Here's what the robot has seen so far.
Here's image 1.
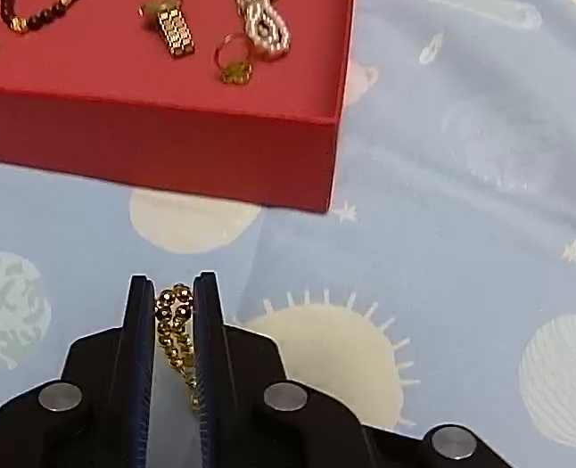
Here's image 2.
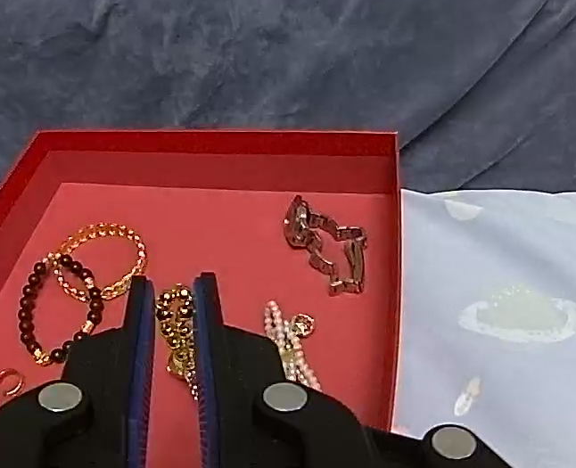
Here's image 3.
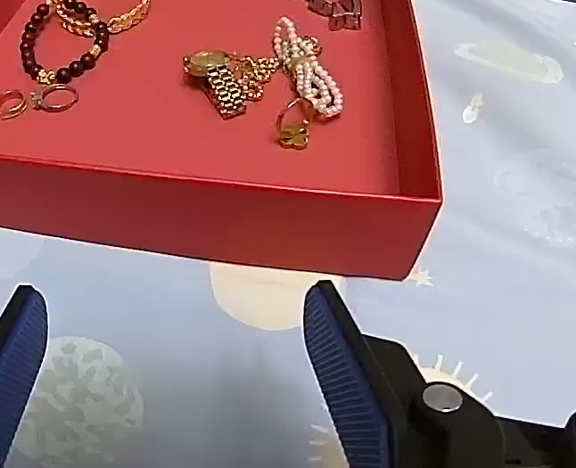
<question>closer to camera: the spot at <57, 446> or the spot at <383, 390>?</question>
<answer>Going with the spot at <383, 390>.</answer>
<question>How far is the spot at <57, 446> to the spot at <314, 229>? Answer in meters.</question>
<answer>~0.12 metres</answer>
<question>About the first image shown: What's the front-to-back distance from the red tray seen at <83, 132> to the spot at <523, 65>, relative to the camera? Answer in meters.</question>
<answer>It's 0.06 metres farther away.</answer>
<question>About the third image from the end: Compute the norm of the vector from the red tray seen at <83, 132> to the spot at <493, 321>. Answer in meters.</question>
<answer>0.16 metres</answer>
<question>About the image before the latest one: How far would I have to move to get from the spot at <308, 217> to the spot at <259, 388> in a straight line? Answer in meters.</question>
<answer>I get 0.24 metres.</answer>
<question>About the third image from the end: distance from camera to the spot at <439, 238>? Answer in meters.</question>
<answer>The spot at <439, 238> sits about 0.20 metres away.</answer>
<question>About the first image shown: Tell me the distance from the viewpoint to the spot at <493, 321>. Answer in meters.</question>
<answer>It's roughly 0.19 metres from the lens.</answer>
